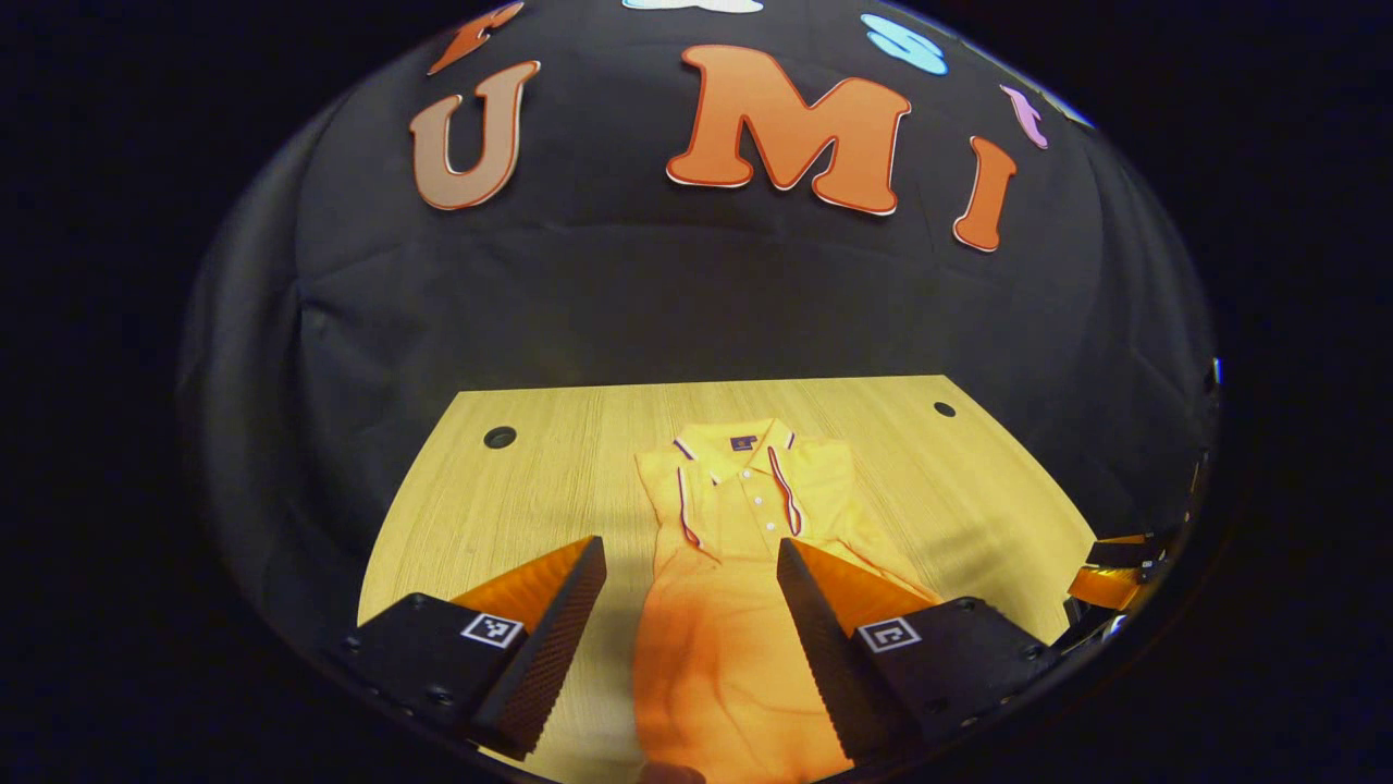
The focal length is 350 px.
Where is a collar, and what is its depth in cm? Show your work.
Pixel: (727, 448)
Endpoints: (684, 454), (791, 446)
Apparent size = sqrt((791 - 684)^2 + (454 - 446)^2) = 107 px
True size ≈ 15.8 cm
Distance = focal length * true size / apparent size = 350 * 15.8 / 107 = 51.7 cm
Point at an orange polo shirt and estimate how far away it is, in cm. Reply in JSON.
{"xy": [747, 486], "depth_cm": 43.8}
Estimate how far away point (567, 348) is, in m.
0.576
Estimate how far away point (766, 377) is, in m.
0.673
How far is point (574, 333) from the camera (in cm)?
55.9
